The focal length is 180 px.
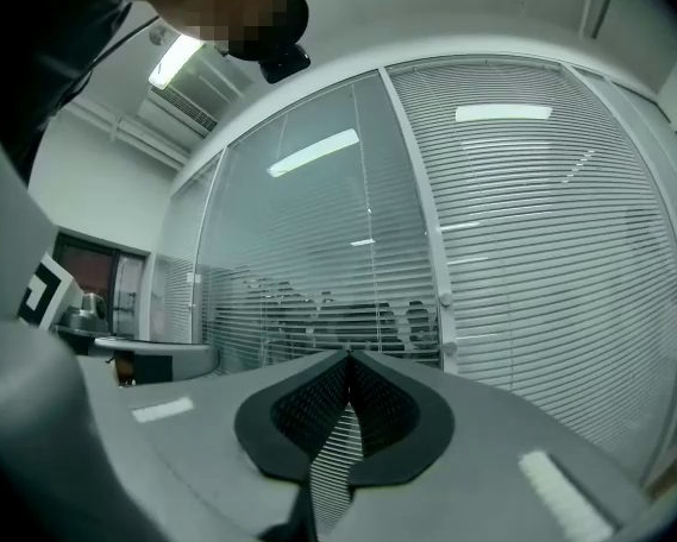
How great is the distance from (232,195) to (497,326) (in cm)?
122.9

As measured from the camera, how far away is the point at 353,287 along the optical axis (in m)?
0.50

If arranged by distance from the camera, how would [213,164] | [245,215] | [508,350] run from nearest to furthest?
[508,350] < [245,215] < [213,164]

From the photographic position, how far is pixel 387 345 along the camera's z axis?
0.43 m

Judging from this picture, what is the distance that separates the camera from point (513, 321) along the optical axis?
0.30 metres

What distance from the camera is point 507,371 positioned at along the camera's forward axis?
28.7cm

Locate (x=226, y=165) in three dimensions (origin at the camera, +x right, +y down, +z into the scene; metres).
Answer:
(-0.767, -0.702, 1.019)

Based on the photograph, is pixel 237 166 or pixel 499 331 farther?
pixel 237 166

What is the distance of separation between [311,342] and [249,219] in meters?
0.60

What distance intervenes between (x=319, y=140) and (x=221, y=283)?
77.0cm

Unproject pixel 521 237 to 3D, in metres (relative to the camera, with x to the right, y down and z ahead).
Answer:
(0.464, -0.087, 0.321)

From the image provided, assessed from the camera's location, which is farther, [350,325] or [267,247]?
[267,247]

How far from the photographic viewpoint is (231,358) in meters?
0.67

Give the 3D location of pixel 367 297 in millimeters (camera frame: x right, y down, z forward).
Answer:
(76, 72, 475)

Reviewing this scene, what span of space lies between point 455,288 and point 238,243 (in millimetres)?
838

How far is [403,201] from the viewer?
1.556 feet

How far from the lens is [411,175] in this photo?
18.70 inches

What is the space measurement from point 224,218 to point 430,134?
1007 mm

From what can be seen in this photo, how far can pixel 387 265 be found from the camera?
18.33 inches

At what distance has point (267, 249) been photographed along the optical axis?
0.67m

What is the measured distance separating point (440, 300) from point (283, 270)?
49.3 cm

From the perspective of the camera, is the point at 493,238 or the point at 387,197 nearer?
the point at 493,238

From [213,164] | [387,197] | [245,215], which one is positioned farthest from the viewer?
[213,164]
